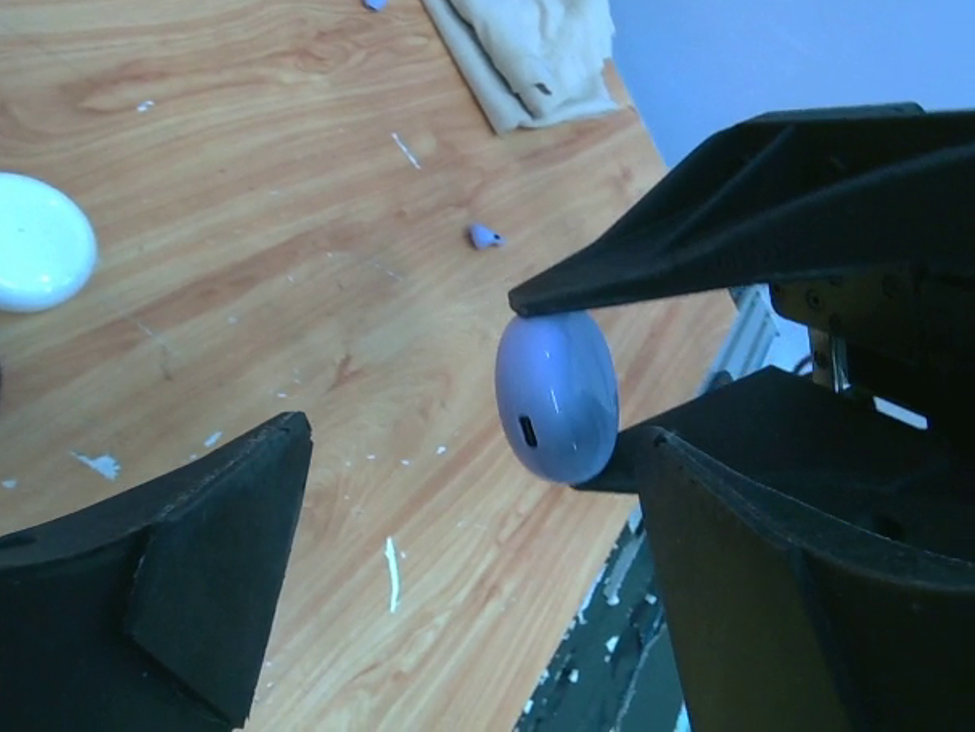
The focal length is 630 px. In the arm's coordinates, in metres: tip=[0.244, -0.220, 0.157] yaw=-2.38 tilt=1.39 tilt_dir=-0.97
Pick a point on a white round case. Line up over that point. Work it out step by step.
White round case: pixel (13, 242)
Spot straight below the gripper: (218, 515)
Offset right in the picture ≈ -0.096 m
Offset up in the picture ≈ 0.072 m
Picture right, in the arm's axes = (cos(yaw), sin(yaw)) = (cos(-2.38), sin(-2.38)) = (-0.724, -0.690)
Picture up, in the arm's axes = (-sin(yaw), cos(yaw)) = (0.690, -0.724)
Move = offset right × picture right + offset up × picture up = -0.096 × (-0.724, -0.690) + 0.072 × (0.690, -0.724) = (0.119, 0.014) m
Target = tip + move = (0.244, -0.220) + (0.119, 0.014) = (0.363, -0.206) m
Length of the move = √(0.119² + 0.014²) = 0.120 m
Lined up before the move (within 0.02 m)? 0.120 ≥ 0.02, so no
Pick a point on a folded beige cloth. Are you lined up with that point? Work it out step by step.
Folded beige cloth: pixel (525, 32)
Spot straight below the gripper: (218, 515)
Offset right in the picture ≈ 0.147 m
Offset up in the picture ≈ 0.389 m
Picture right, in the arm's axes = (cos(yaw), sin(yaw)) = (cos(-2.38), sin(-2.38)) = (-0.724, -0.690)
Picture up, in the arm's axes = (-sin(yaw), cos(yaw)) = (0.690, -0.724)
Move = offset right × picture right + offset up × picture up = 0.147 × (-0.724, -0.690) + 0.389 × (0.690, -0.724) = (0.162, -0.383) m
Target = tip + move = (0.244, -0.220) + (0.162, -0.383) = (0.406, -0.603) m
Length of the move = √(0.162² + (-0.383)²) = 0.416 m
Lined up (within 0.02 m)? 0.416 ≥ 0.02, so no
